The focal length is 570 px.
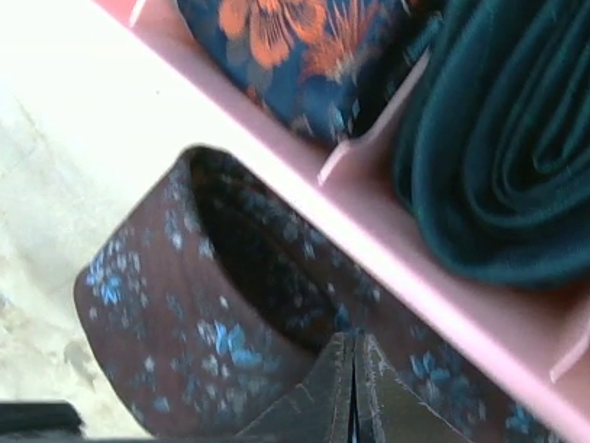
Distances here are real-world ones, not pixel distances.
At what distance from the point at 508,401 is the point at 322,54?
0.123 meters

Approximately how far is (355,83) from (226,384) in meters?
0.094

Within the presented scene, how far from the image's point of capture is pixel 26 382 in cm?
28.7

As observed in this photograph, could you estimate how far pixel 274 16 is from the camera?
0.132 m

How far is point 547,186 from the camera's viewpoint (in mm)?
130

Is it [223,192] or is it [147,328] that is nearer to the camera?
[147,328]

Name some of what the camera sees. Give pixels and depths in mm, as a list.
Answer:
- box wall (464, 282): 113 mm

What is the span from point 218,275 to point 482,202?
72 mm

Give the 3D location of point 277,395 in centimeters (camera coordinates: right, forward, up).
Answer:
(-0.5, 16.1, -5.0)

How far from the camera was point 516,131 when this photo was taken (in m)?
0.131

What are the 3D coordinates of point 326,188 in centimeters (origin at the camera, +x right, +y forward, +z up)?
(0.7, 11.8, 0.7)

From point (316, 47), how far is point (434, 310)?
6.3 centimetres

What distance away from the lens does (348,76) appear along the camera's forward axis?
0.115 meters

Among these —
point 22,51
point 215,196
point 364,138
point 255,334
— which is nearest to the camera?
point 364,138

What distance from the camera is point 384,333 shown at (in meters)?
0.193

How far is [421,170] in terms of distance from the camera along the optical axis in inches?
4.38

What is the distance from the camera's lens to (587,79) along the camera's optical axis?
0.131 meters

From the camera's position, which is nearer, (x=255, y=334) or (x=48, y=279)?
(x=255, y=334)
